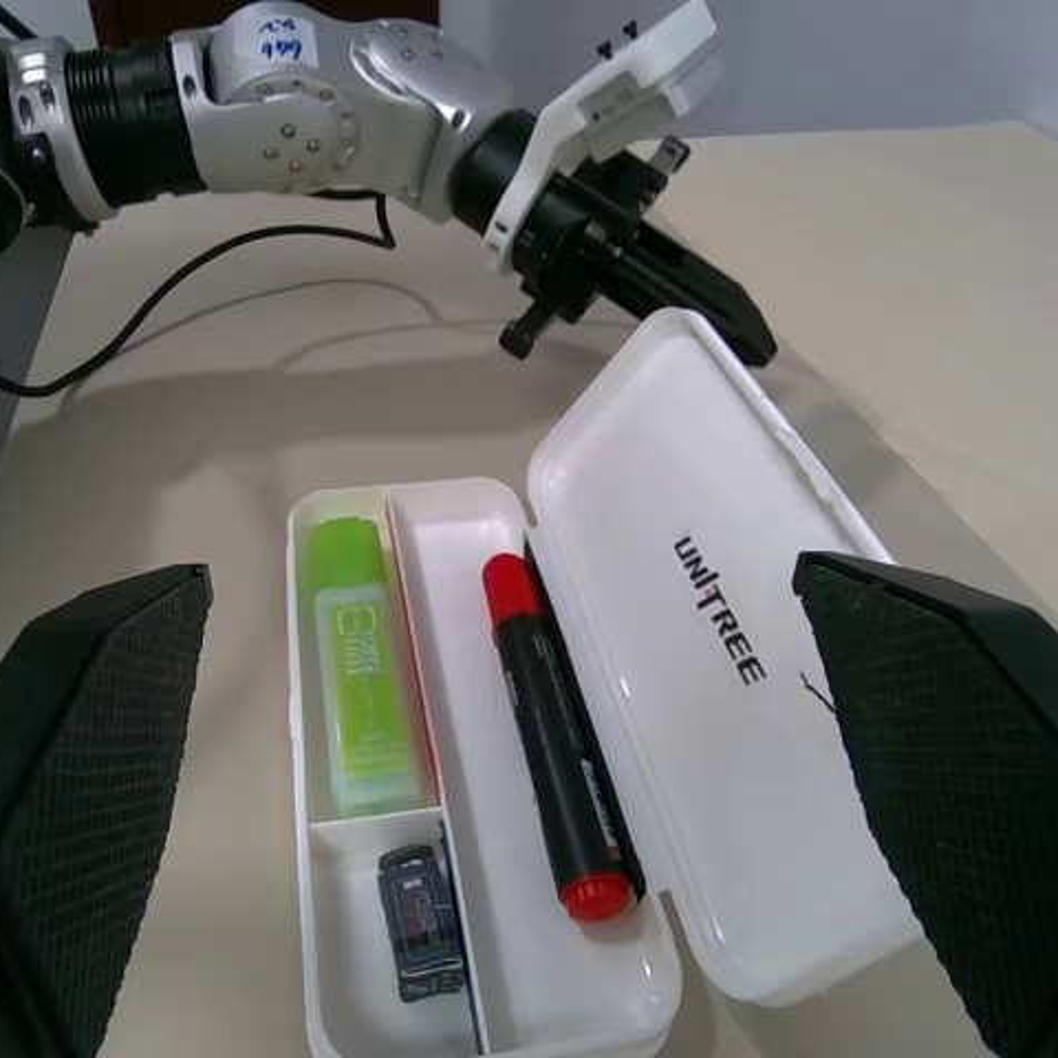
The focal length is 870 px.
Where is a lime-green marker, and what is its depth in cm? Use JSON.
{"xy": [358, 679], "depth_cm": 25.5}
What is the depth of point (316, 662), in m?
0.27
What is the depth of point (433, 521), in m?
0.33
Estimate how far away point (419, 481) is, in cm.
34.3
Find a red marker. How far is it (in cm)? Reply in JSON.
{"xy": [552, 730], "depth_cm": 24.2}
